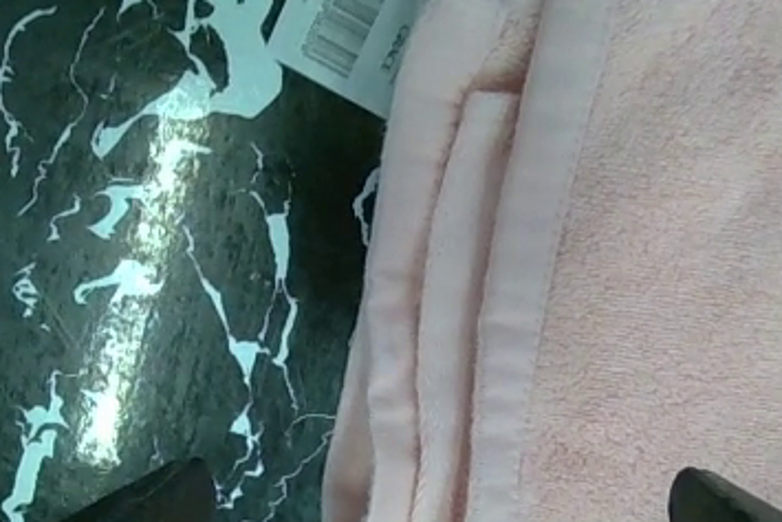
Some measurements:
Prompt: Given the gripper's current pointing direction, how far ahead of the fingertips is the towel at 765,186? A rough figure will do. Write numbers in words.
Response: eight centimetres

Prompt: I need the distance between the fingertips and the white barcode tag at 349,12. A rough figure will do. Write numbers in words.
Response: twelve centimetres

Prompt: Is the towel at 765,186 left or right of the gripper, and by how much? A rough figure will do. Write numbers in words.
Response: seven centimetres right

